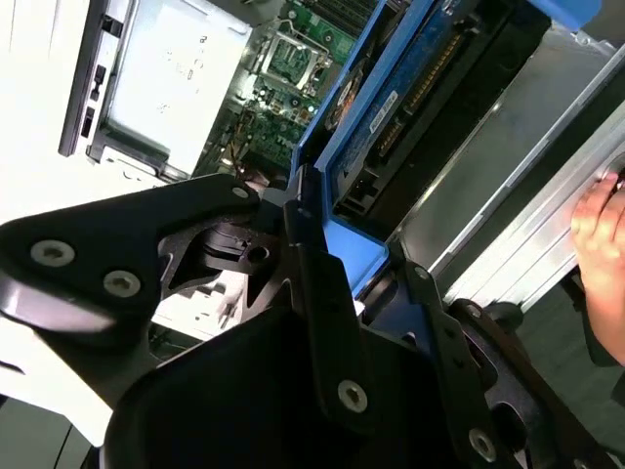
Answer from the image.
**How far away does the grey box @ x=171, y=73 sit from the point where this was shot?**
0.288 metres

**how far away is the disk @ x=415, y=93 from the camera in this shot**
0.124 metres

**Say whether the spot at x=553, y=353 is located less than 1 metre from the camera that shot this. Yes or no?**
no

